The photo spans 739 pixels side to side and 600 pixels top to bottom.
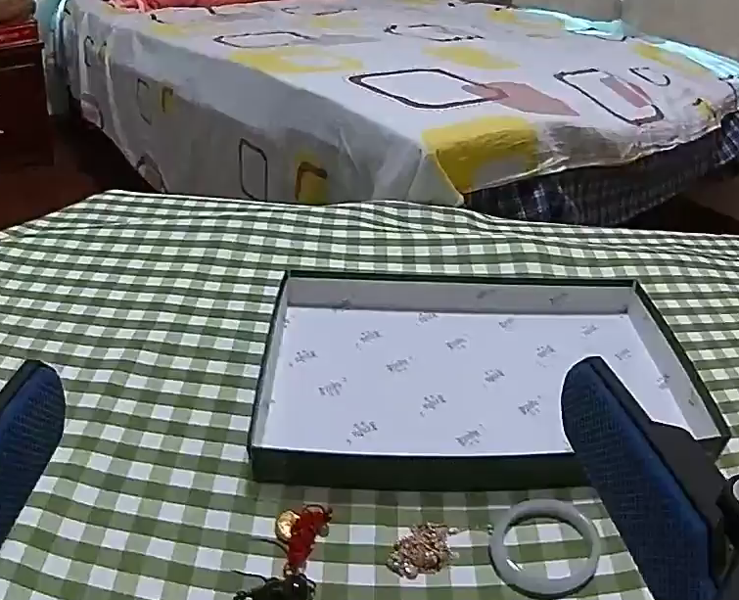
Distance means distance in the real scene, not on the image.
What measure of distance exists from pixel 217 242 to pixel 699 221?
1.80 metres

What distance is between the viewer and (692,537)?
0.07m

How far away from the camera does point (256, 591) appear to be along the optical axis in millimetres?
300

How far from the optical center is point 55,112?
2.20m

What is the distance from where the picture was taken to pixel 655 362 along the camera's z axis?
0.49 metres

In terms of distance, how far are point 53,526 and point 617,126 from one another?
1.09m

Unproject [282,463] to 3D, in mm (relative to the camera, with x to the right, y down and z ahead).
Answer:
(-52, 102, 363)

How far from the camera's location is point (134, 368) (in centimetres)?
45.5

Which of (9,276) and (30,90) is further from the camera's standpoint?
(30,90)

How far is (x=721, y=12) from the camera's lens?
146.6 centimetres

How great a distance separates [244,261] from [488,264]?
0.25m

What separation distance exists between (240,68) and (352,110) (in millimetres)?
344

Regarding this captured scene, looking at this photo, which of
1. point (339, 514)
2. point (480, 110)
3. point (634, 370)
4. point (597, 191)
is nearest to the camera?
point (339, 514)

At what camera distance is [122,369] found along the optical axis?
451mm

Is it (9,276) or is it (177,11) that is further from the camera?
(177,11)

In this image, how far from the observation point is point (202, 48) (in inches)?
47.64

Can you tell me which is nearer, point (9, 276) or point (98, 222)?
point (9, 276)

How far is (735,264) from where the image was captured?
656 mm

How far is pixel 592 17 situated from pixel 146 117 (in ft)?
4.95

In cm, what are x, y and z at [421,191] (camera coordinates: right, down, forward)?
(6.8, -14.0, 77.3)

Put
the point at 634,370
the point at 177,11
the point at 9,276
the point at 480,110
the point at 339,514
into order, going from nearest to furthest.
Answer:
the point at 339,514 < the point at 634,370 < the point at 9,276 < the point at 480,110 < the point at 177,11

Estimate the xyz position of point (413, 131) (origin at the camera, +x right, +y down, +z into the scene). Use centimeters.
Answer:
(6.0, -21.9, 77.0)

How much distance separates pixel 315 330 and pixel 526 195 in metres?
0.50
